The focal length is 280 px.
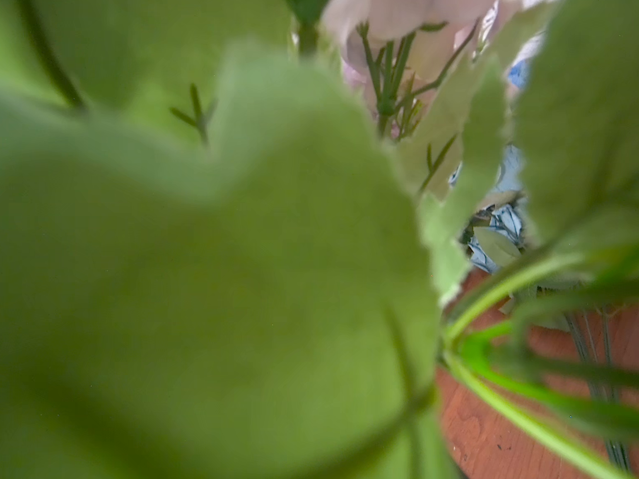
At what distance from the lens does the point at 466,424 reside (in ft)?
0.962

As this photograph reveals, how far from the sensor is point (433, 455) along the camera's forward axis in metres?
0.064

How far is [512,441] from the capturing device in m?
0.261

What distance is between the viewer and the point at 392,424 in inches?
2.34

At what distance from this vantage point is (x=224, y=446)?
0.157ft

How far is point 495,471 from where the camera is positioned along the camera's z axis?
0.258m

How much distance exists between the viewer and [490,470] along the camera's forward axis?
26.1 cm

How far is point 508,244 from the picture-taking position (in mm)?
305

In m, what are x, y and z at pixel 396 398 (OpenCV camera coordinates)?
(0.016, 0.031, 0.060)

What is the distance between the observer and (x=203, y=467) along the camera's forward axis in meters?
0.047
